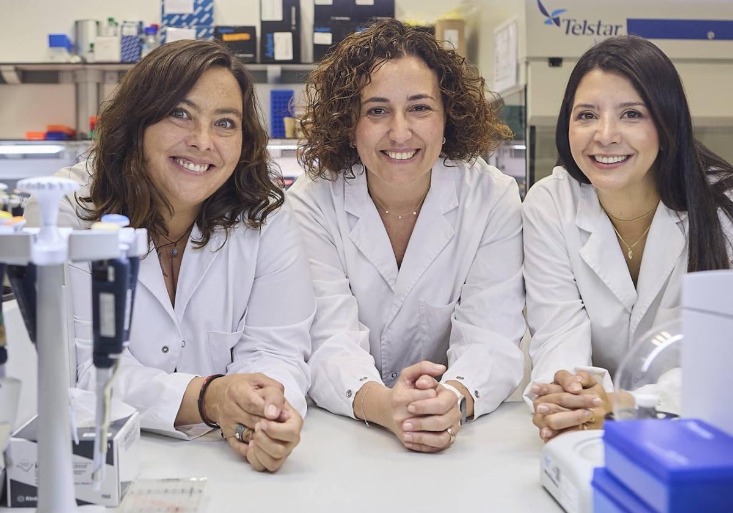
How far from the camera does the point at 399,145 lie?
1.72 m

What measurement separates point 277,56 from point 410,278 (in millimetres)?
2633

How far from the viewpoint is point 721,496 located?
0.63 meters

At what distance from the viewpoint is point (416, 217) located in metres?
1.89

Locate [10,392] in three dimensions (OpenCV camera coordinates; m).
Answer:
(-0.40, 0.15, 0.79)

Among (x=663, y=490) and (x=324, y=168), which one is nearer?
(x=663, y=490)

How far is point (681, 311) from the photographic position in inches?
32.1

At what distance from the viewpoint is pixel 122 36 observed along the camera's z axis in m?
4.04

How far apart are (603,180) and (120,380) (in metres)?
1.13

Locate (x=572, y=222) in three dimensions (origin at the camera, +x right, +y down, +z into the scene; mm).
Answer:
(494, -82, 1699)

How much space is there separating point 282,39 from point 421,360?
8.98 ft

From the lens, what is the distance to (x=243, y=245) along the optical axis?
1548 mm

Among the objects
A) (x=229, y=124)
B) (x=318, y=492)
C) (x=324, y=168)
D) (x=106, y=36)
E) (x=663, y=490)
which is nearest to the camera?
(x=663, y=490)

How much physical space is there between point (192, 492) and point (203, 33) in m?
3.53

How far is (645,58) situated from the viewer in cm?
156

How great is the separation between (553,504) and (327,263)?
0.92 meters

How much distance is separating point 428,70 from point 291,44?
248cm

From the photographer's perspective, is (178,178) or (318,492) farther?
(178,178)

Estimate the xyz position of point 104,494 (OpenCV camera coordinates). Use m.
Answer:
(-0.36, 0.33, 0.98)

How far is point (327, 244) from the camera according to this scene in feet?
5.89

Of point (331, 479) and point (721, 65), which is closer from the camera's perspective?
point (331, 479)

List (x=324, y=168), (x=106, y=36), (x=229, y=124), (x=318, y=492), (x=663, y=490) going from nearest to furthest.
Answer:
(x=663, y=490) < (x=318, y=492) < (x=229, y=124) < (x=324, y=168) < (x=106, y=36)

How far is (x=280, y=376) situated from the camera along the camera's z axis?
4.59 ft
